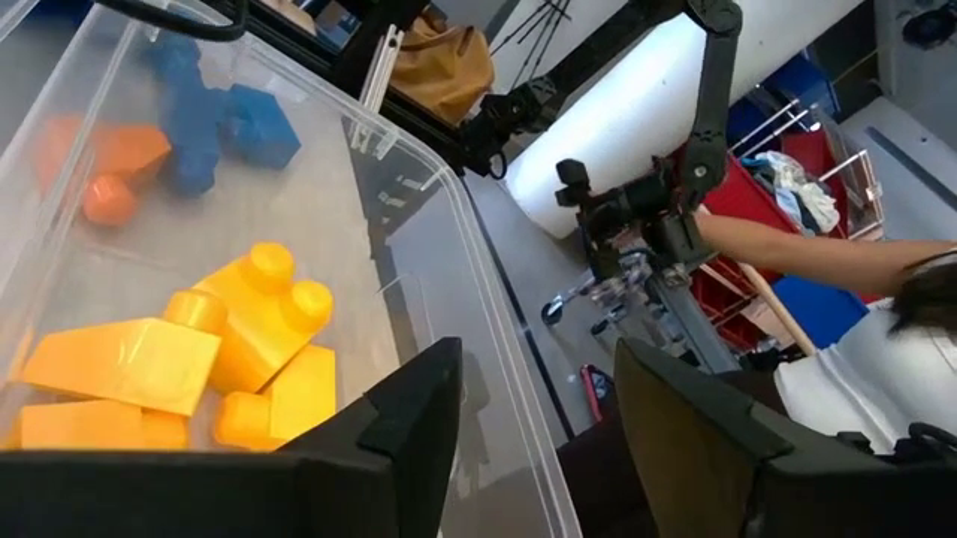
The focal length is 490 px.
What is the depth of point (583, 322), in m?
2.901
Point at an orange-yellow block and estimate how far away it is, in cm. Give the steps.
Location: (280, 311)
Edge pixels: (210, 275), (290, 358)
Apparent size = sqrt((290 - 210)**2 + (358 - 275)**2) = 115 px
True size ~ 6.3 cm
Depth = focal length * true size / apparent size = 490 * 6.3 / 115 = 26.8 cm
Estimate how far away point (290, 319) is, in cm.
27.7
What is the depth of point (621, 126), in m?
2.956
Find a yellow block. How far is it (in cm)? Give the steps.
Location: (301, 390)
Edge pixels: (265, 394), (334, 392)
Apparent size = sqrt((334 - 265)**2 + (394 - 392)**2) = 69 px
True size ~ 3.8 cm
Depth = focal length * true size / apparent size = 490 * 3.8 / 69 = 27.0 cm
